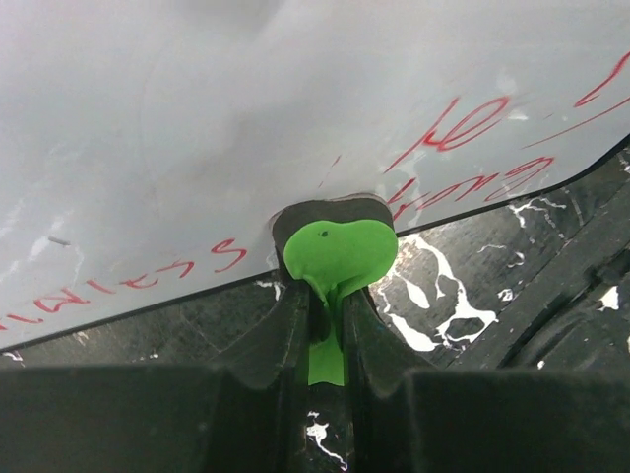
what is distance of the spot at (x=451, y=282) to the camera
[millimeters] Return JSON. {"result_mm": 195}
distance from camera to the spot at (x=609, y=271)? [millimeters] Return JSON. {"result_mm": 201}
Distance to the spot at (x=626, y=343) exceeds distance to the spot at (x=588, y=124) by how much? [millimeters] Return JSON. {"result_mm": 63}
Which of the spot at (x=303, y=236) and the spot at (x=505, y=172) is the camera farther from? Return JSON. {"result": "spot at (x=505, y=172)"}
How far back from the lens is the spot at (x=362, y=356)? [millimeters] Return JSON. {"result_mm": 81}
